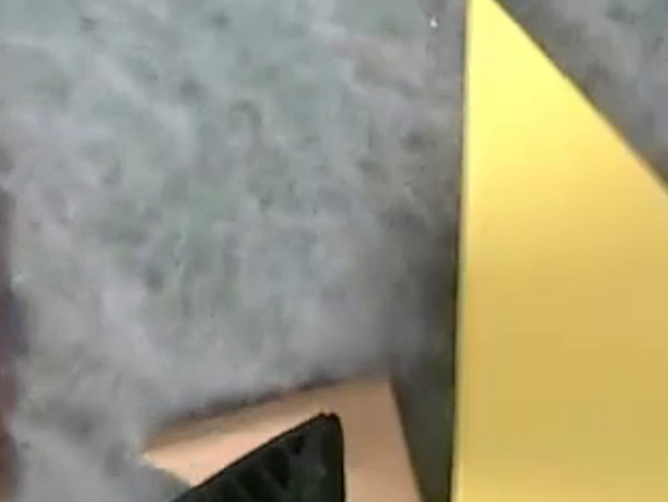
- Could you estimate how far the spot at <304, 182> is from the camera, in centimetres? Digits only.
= 13.0
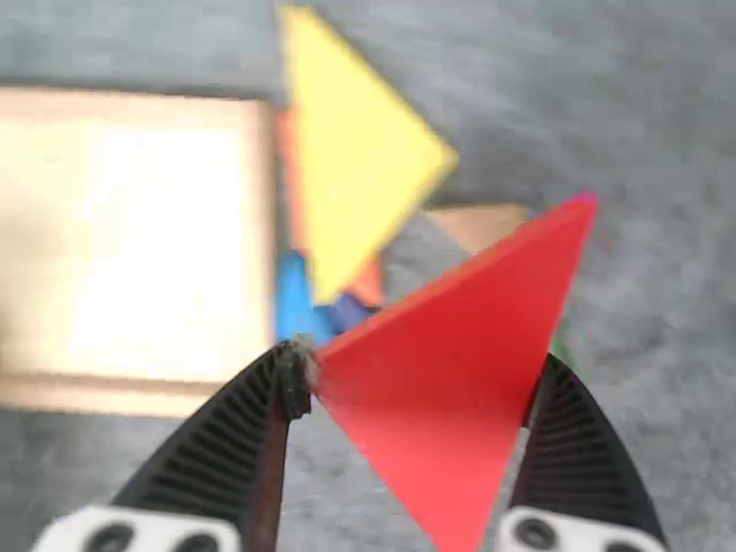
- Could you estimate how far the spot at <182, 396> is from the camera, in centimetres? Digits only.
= 20.6
